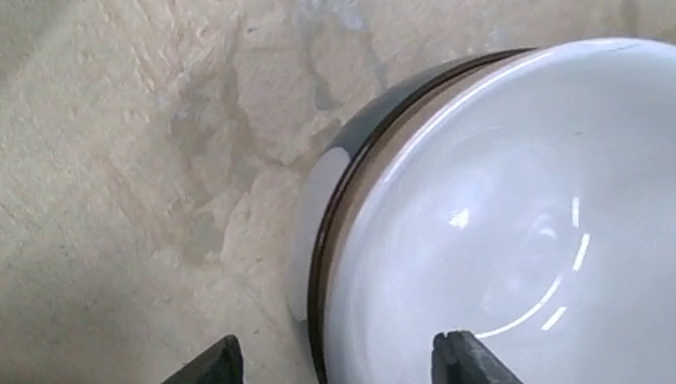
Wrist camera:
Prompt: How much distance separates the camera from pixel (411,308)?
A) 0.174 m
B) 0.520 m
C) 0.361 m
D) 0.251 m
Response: A

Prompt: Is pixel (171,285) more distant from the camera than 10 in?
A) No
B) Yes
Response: A

